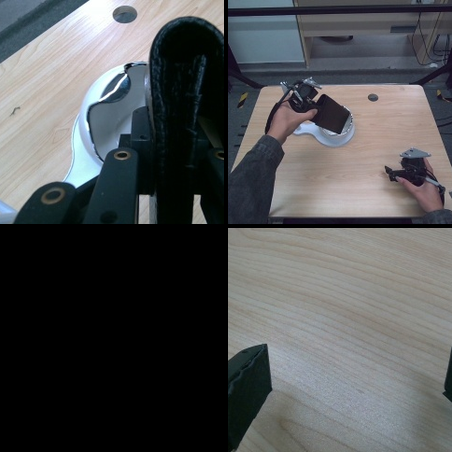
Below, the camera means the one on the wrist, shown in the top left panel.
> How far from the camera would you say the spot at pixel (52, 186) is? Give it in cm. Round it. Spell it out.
seven centimetres
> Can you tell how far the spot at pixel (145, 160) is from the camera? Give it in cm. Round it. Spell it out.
eight centimetres
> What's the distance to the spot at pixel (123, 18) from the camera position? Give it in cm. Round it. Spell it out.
forty centimetres
